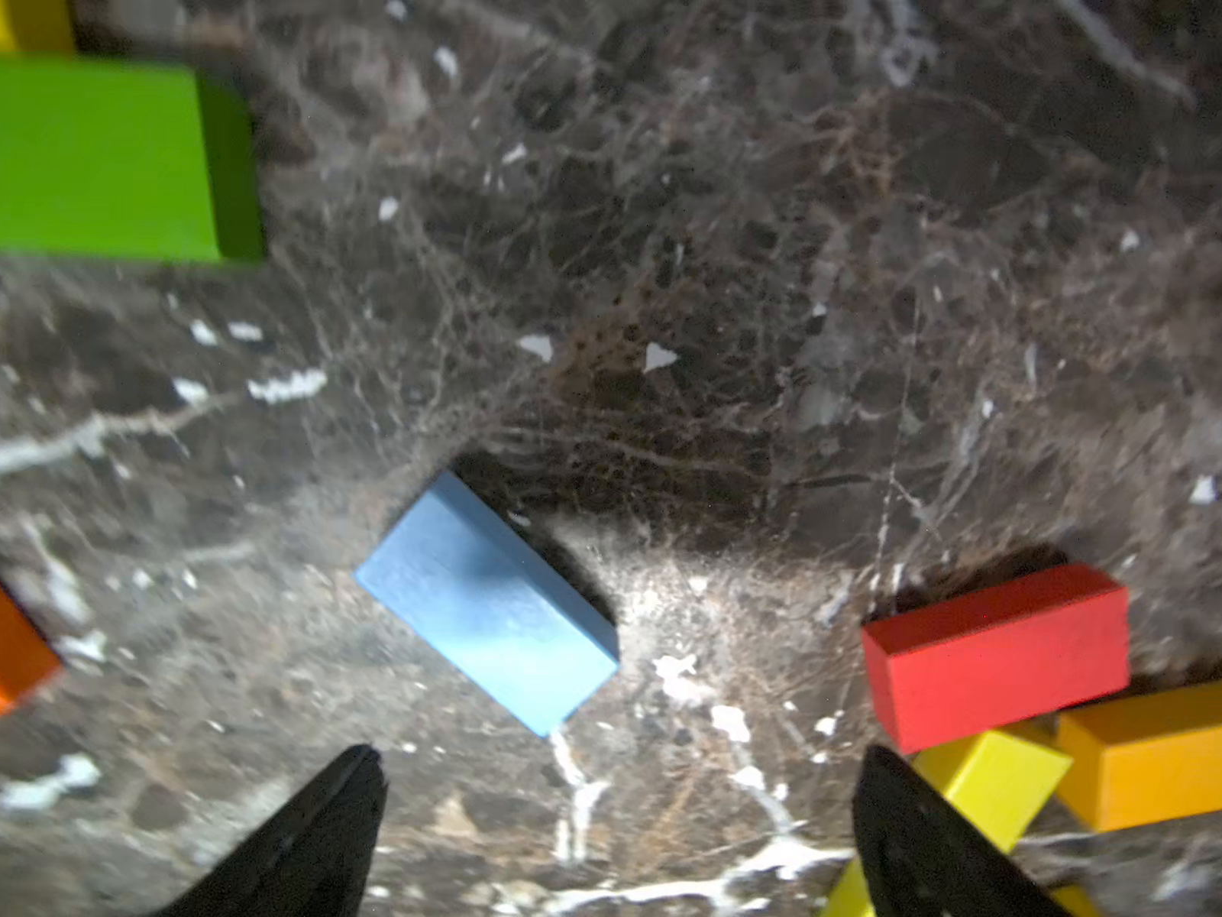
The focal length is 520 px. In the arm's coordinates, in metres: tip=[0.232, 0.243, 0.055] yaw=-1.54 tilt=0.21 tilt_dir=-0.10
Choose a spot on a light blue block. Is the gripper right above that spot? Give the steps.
Light blue block: at (456, 575)
Going straight down, the gripper lands at: (614, 658)
Offset right in the picture ~ -0.035 m
Offset up in the picture ~ 0.022 m
Picture right, in the arm's axes = (cos(yaw), sin(yaw)) = (cos(-1.54), sin(-1.54)) = (0.031, -1.000)
Picture up, in the arm's axes = (-sin(yaw), cos(yaw)) = (1.000, 0.031)
Move = offset right * picture right + offset up * picture up = -0.035 * (0.031, -1.000) + 0.022 * (1.000, 0.031) = (0.021, 0.036) m
New position = tip + move = (0.232, 0.243) + (0.021, 0.036) = (0.253, 0.279) m
Distance to move = sqrt(0.021**2 + 0.036**2) = 0.042 m
Lined up (within 0.02 m)? 0.042 >= 0.02, so no
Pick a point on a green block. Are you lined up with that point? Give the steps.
Green block: at (43, 154)
Going straight down, the gripper lands at: (614, 658)
Offset right in the picture ~ -0.104 m
Offset up in the picture ~ 0.100 m
Picture right, in the arm's axes = (cos(yaw), sin(yaw)) = (cos(-1.54), sin(-1.54)) = (0.031, -1.000)
Picture up, in the arm's axes = (-sin(yaw), cos(yaw)) = (1.000, 0.031)
Move = offset right * picture right + offset up * picture up = -0.104 * (0.031, -1.000) + 0.100 * (1.000, 0.031) = (0.097, 0.107) m
New position = tip + move = (0.232, 0.243) + (0.097, 0.107) = (0.329, 0.350) m
Distance to move = sqrt(0.097**2 + 0.107**2) = 0.144 m
Lined up (within 0.02 m)? 0.144 >= 0.02, so no
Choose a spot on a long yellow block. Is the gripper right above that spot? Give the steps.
Long yellow block: at (1214, 746)
Going straight down, the gripper lands at: (614, 658)
Offset right in the picture ~ 0.166 m
Offset up in the picture ~ -0.030 m
Picture right, in the arm's axes = (cos(yaw), sin(yaw)) = (cos(-1.54), sin(-1.54)) = (0.031, -1.000)
Picture up, in the arm's axes = (-sin(yaw), cos(yaw)) = (1.000, 0.031)
Move = offset right * picture right + offset up * picture up = 0.166 * (0.031, -1.000) + (-0.030) * (1.000, 0.031) = (-0.025, -0.167) m
New position = tip + move = (0.232, 0.243) + (-0.025, -0.167) = (0.207, 0.076) m
Distance to move = sqrt((-0.025)**2 + (-0.167)**2) = 0.169 m
Lined up (within 0.02 m)? 0.169 >= 0.02, so no
